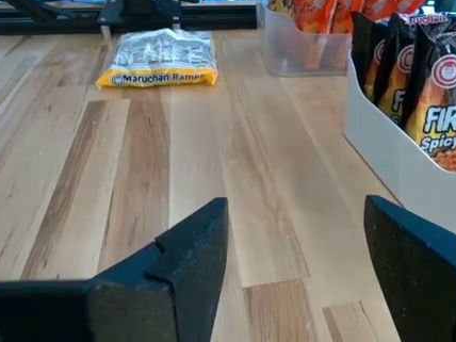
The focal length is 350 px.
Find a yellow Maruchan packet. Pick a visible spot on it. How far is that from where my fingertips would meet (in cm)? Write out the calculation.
Where the fingertips would meet: at (301, 209), depth ~ 10.9 cm
Yellow Maruchan packet: at (165, 58), depth ~ 40.9 cm
Ahead = object depth - fingertip depth = 40.9 - 10.9 = 30.0 cm
Right of the fingertips ~ -13.1 cm
Down from the fingertips ~ -12.8 cm
Distance = sqrt(ahead**2 + right**2 + down**2) = sqrt(30.0**2 + (-13.1)**2 + (-12.8)**2) = 35.1 cm
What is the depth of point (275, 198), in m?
0.274
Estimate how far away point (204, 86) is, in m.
0.417
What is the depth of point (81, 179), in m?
0.280
